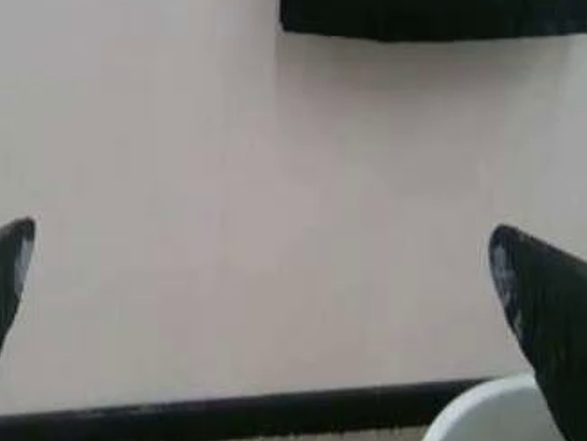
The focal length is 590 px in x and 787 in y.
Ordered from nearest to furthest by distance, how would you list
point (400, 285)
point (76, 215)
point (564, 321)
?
1. point (564, 321)
2. point (76, 215)
3. point (400, 285)

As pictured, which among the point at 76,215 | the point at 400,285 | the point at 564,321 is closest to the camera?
the point at 564,321

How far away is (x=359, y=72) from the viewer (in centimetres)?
59.9

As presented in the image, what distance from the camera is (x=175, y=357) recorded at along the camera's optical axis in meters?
0.689

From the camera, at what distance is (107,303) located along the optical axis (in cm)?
63.7

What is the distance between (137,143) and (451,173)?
13.46 inches

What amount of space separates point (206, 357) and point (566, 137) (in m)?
0.445

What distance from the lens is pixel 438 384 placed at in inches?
31.48

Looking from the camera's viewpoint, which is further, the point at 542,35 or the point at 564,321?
the point at 542,35

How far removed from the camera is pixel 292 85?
588 mm

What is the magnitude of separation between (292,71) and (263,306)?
0.218 metres

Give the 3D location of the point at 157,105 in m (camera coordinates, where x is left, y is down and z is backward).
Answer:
(0.133, -0.085, -0.562)

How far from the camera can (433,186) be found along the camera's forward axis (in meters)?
0.672

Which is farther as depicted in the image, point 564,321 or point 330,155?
point 330,155

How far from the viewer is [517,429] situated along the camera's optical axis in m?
0.475

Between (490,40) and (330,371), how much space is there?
1.151 feet

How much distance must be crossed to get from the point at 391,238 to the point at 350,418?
0.681 ft

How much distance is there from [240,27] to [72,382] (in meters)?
0.374

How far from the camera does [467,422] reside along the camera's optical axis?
1.468ft

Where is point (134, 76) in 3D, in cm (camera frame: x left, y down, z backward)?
(15.2, -10.3, -54.5)

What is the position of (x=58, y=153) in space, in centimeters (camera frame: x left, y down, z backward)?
(23.4, -5.0, -55.7)

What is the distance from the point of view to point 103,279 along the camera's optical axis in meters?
0.625
